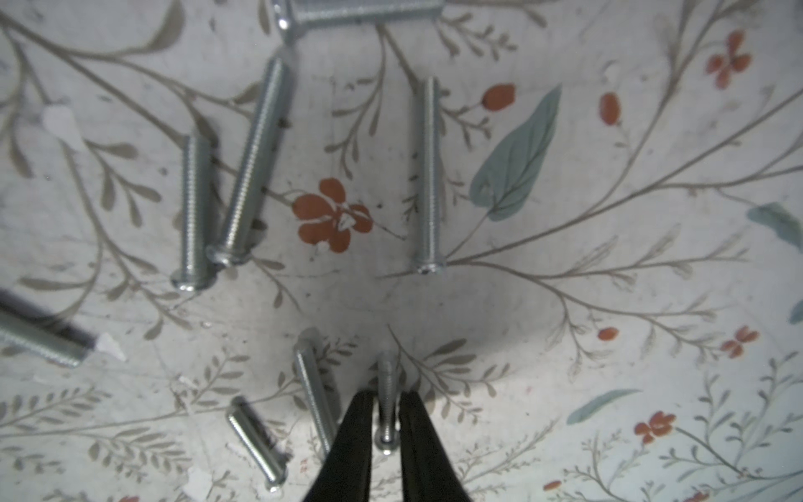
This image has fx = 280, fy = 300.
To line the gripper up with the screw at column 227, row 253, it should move 40 mm left and 55 mm up.
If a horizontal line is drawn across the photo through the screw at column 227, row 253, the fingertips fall below it.
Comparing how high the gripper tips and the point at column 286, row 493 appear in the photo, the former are higher.
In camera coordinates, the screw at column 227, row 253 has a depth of 69 mm.
